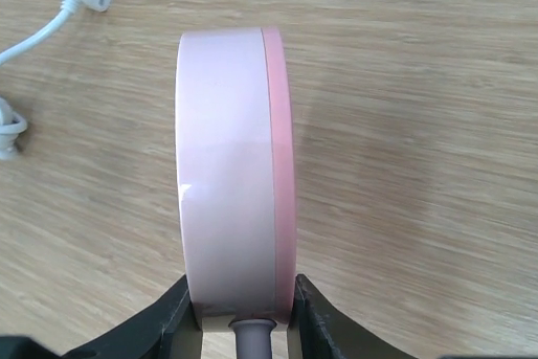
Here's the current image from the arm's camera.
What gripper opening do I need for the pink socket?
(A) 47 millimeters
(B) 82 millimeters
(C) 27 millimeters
C
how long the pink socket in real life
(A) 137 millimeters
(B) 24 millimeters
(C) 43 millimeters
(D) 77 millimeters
D
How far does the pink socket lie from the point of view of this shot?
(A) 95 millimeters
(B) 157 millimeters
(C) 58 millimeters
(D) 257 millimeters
A
